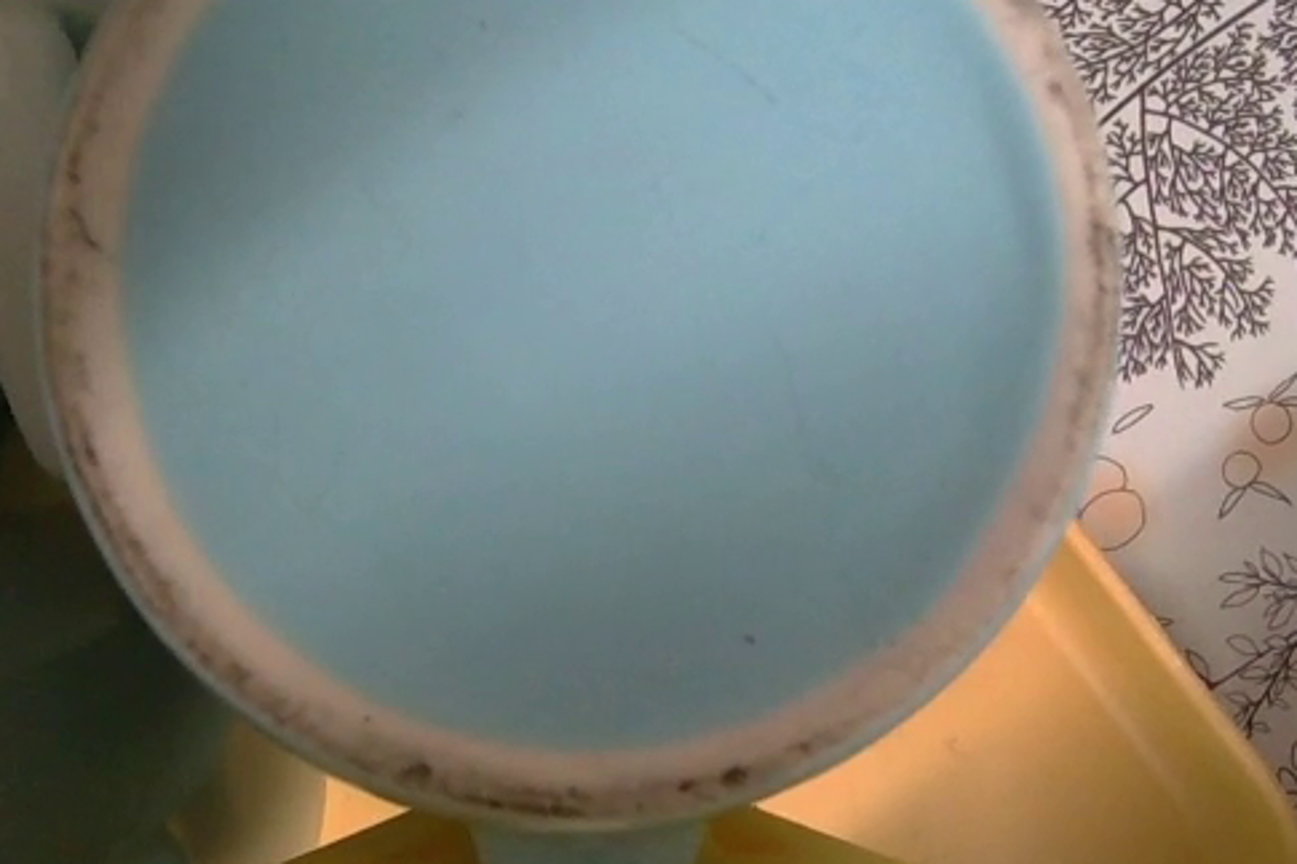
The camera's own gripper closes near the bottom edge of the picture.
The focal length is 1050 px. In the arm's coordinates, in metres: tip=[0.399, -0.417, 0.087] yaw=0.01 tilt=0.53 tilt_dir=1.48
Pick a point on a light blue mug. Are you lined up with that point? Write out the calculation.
Light blue mug: pixel (578, 292)
Going straight down, the gripper lands at: (580, 837)
Error right in the image: about -0.002 m
Error up in the image: about 0.040 m
Image right, in the arm's axes = (cos(yaw), sin(yaw)) = (cos(0.01), sin(0.01)) = (1.000, 0.010)
Image up, in the arm's axes = (-sin(yaw), cos(yaw)) = (-0.010, 1.000)
Move = error right * image right + error up * image up = -0.002 * (1.000, 0.010) + 0.040 * (-0.010, 1.000) = (-0.002, 0.040) m
Target = tip + move = (0.399, -0.417) + (-0.002, 0.040) = (0.397, -0.377) m
Distance to move = sqrt((-0.002)^2 + 0.040^2) = 0.040 m
Lined up (within 0.02 m)? 0.040 >= 0.02, so no
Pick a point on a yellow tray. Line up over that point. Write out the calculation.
Yellow tray: pixel (1076, 782)
Going straight down, the gripper lands at: (580, 837)
Error right in the image: about 0.081 m
Error up in the image: about -0.013 m, after correcting for the viewing angle (in raw pixels, the point is above the landing spot)
Image right, in the arm's axes = (cos(yaw), sin(yaw)) = (cos(0.01), sin(0.01)) = (1.000, 0.010)
Image up, in the arm's axes = (-sin(yaw), cos(yaw)) = (-0.010, 1.000)
Move = error right * image right + error up * image up = 0.081 * (1.000, 0.010) + (-0.013) * (-0.010, 1.000) = (0.081, -0.012) m
Target = tip + move = (0.399, -0.417) + (0.081, -0.012) = (0.480, -0.429) m
Distance to move = sqrt(0.081^2 + (-0.012)^2) = 0.082 m
Lined up before moving (within 0.02 m)? 0.082 >= 0.02, so no
